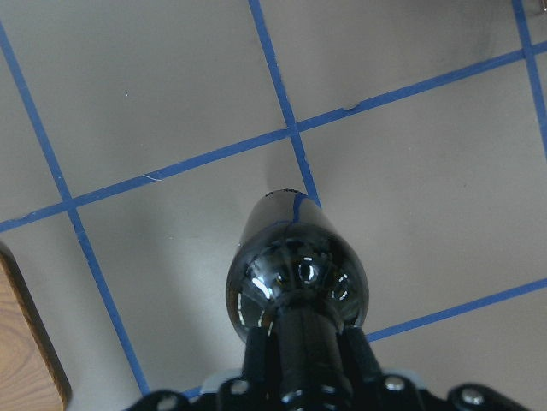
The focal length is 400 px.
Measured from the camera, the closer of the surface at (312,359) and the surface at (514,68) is the surface at (312,359).
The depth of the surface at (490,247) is 422 mm.
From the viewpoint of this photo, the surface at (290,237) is 195 mm away.
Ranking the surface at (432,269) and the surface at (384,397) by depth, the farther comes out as the surface at (432,269).
